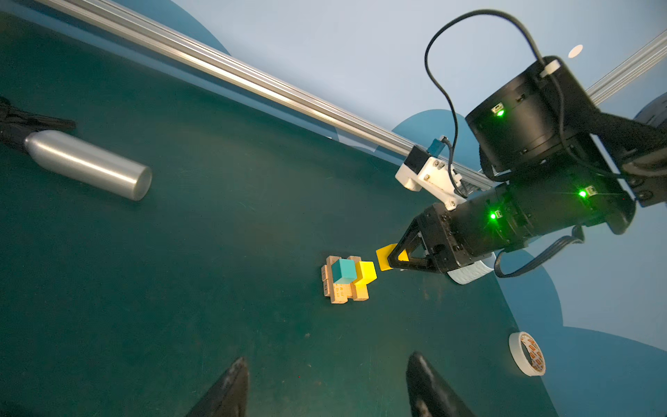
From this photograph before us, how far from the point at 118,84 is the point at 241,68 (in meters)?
0.202

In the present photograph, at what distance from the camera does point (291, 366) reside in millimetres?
324

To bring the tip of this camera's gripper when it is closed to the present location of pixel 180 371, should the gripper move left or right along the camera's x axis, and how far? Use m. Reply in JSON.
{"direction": "left", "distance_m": 0.169}

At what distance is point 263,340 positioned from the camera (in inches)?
12.67

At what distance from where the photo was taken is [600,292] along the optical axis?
56.6cm

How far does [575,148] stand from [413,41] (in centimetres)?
42.8

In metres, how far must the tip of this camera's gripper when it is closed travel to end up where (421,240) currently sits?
0.202

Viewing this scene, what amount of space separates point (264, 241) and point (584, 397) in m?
0.818

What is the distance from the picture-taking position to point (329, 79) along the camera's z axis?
512mm

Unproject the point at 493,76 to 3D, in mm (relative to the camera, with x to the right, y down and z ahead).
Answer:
(389, -339, 550)

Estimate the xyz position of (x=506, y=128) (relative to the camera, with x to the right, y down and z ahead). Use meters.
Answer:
(0.139, -0.074, 0.181)

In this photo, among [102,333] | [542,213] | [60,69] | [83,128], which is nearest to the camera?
[542,213]

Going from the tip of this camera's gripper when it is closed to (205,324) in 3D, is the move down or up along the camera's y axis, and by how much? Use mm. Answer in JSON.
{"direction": "down", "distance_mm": 61}

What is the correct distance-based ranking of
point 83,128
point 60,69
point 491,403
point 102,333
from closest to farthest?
point 102,333, point 83,128, point 60,69, point 491,403

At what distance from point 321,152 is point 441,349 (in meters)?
0.484

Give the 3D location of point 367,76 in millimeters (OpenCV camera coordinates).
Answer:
(85, -318, 516)

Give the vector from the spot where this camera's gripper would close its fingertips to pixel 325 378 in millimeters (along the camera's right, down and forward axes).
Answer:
(-3, 150, 244)

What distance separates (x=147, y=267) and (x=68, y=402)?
0.132 meters

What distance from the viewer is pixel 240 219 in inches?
15.21

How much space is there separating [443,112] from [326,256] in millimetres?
485

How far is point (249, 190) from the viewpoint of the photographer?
42.2 cm

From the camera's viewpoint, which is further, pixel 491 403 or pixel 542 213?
pixel 491 403

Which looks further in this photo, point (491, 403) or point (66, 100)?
point (491, 403)

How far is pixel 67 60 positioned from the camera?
37.1 cm

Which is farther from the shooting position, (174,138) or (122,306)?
(174,138)

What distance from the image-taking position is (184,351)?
275 millimetres

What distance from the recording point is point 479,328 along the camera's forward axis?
55.8cm
